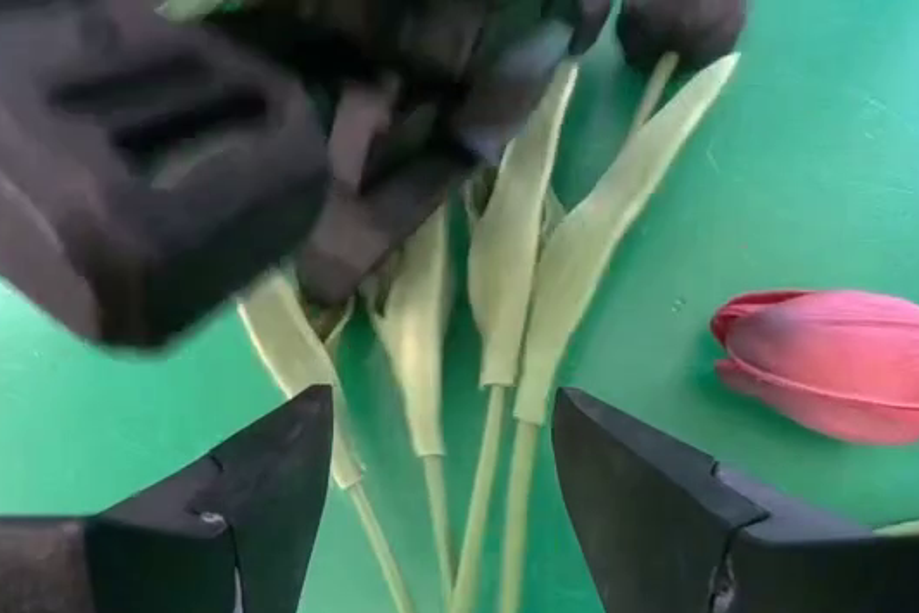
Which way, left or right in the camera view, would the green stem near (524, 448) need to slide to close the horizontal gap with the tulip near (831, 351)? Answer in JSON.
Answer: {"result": "right"}
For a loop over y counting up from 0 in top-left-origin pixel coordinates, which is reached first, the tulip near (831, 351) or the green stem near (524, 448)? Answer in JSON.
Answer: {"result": "the tulip"}
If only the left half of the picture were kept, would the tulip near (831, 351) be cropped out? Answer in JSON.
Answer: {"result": "yes"}
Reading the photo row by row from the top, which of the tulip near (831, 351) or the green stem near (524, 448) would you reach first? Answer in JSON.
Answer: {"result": "the tulip"}
